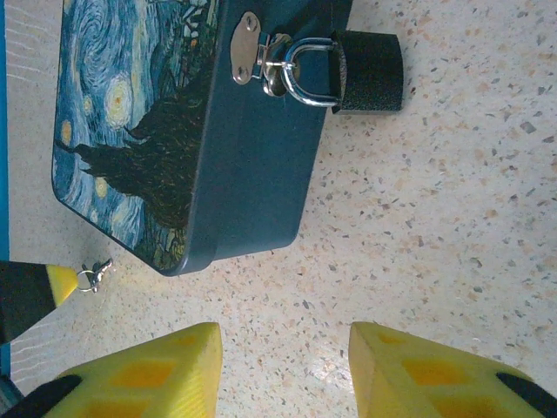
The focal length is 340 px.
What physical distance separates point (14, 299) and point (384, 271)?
10.08 inches

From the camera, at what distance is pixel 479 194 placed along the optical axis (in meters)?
0.129

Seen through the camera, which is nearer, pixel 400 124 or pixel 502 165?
pixel 502 165

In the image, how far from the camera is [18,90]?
1.478ft

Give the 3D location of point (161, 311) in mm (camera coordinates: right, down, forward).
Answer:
(-92, 76, 262)

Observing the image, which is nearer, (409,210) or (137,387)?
(137,387)

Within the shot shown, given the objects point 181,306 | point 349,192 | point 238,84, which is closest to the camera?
point 238,84

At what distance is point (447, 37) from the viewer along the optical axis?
13.4 cm

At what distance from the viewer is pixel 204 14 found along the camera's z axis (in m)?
0.110

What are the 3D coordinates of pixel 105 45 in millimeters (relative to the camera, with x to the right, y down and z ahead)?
(-77, -74, 149)

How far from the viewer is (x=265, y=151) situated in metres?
0.140

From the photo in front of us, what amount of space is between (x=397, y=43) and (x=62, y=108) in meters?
0.169

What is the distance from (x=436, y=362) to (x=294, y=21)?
12.4 centimetres

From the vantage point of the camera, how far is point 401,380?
62 mm

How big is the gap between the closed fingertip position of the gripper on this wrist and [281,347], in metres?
0.106

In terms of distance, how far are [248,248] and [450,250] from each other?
84mm

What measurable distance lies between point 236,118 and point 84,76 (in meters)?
0.095

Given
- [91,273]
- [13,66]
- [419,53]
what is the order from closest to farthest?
[419,53] → [91,273] → [13,66]

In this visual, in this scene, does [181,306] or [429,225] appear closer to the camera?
[429,225]

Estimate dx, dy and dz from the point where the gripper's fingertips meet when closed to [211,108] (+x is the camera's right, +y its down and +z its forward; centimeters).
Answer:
(-2.4, -6.9, 1.9)

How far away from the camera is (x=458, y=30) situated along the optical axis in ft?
0.432

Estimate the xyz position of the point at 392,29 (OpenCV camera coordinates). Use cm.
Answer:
(4.9, -8.0, 14.7)

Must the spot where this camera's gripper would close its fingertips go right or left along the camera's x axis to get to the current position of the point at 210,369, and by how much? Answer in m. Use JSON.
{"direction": "left", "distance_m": 0.018}

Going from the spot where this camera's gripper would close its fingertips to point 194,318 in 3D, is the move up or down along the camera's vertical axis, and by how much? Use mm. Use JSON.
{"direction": "down", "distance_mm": 39}

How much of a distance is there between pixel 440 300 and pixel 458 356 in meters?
0.076

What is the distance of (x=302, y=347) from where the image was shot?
7.18 inches

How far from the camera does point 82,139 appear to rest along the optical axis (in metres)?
0.167
